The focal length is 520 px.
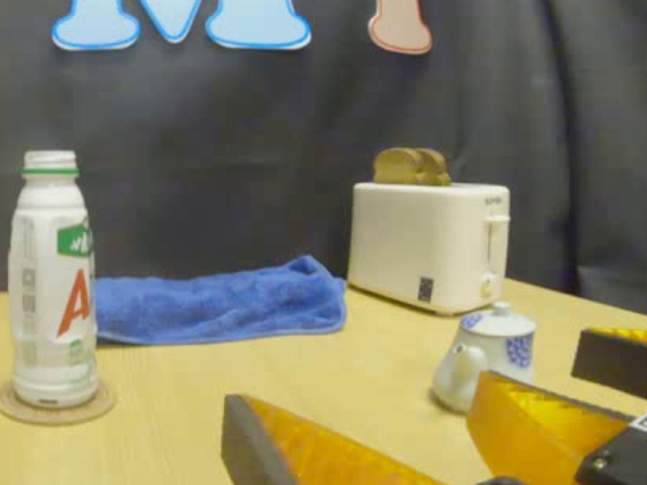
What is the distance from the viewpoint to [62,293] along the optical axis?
31.5 cm

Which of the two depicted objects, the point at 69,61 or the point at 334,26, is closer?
the point at 69,61

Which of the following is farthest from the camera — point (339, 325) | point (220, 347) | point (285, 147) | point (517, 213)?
point (517, 213)

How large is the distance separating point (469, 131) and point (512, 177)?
0.532 ft

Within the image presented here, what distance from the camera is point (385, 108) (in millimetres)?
835

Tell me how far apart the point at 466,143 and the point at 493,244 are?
348 mm

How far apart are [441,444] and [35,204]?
0.35 metres

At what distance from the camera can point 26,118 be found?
0.58 metres

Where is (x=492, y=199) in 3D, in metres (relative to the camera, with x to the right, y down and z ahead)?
(0.232, -0.055, 0.657)

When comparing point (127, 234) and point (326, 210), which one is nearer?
point (127, 234)

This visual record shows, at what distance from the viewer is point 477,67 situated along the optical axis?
92.6 centimetres

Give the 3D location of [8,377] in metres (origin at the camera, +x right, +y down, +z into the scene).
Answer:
(-0.261, 0.144, 0.376)

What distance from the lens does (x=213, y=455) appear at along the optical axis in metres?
0.31

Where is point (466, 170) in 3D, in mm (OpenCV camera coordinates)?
(285, -139, 952)

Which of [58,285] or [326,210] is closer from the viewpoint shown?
[58,285]

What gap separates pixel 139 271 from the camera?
0.70 m

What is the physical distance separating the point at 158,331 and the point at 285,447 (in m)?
0.44

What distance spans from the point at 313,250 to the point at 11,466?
0.61m

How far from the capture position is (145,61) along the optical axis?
63.4 cm

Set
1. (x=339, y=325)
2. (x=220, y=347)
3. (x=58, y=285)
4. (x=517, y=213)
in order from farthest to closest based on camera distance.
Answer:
(x=517, y=213)
(x=339, y=325)
(x=220, y=347)
(x=58, y=285)

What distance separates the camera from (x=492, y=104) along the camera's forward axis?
3.137ft

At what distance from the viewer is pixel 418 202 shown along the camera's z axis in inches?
26.98

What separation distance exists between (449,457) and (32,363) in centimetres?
31.4
